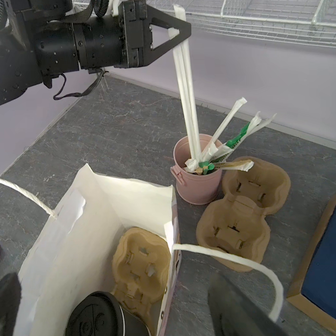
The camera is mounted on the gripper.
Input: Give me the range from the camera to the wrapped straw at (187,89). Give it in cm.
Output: 35.3 centimeters.
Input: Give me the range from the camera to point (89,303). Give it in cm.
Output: 30.2 centimeters.
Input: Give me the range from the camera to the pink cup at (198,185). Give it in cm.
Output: 46.1 centimeters.
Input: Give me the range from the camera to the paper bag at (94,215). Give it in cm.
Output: 31.0 centimeters.
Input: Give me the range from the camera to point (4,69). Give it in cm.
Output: 20.1 centimeters.
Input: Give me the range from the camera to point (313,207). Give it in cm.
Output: 50.6 centimeters.
